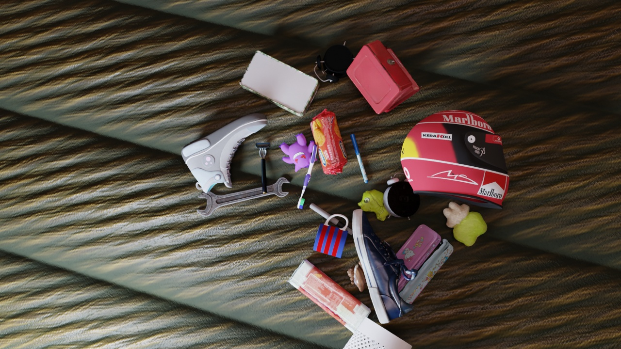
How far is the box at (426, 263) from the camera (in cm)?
118.0
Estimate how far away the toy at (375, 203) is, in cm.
120.3
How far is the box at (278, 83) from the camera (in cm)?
124.9
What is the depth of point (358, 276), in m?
1.165
